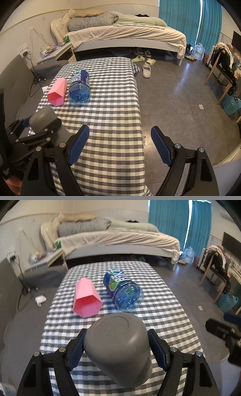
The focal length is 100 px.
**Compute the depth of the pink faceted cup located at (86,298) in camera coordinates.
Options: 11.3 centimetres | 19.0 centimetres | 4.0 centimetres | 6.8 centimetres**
19.0 centimetres

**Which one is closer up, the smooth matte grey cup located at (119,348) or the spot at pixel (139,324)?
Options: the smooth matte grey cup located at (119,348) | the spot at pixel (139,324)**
the smooth matte grey cup located at (119,348)

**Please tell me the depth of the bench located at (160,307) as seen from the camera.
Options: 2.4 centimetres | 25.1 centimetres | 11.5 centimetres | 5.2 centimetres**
25.1 centimetres

